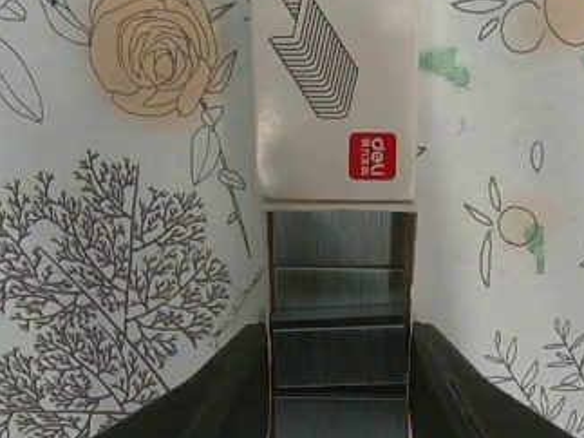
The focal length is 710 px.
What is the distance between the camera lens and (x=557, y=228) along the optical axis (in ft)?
0.466

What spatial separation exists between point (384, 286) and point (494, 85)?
4.5cm

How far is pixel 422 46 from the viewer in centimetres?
13.9

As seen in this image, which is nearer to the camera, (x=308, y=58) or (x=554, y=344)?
(x=308, y=58)

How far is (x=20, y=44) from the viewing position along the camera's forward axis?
14.8 centimetres

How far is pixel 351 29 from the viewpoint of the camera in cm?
12.3

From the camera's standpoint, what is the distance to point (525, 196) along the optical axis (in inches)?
5.58

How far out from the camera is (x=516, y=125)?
5.49 inches

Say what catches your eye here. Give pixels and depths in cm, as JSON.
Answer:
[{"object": "staples", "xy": [339, 350], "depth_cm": 13.7}]

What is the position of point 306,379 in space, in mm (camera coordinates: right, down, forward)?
(3, 31, 139)

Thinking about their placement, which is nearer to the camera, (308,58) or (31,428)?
(308,58)

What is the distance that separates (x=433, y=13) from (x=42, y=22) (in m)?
0.077

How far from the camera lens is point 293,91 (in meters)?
0.126

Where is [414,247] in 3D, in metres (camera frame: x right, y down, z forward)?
(0.023, 0.005, 0.134)

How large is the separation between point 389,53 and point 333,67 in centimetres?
1.0

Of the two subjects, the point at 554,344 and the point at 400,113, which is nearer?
the point at 400,113

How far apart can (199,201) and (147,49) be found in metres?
0.032

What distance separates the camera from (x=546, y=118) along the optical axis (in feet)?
0.454
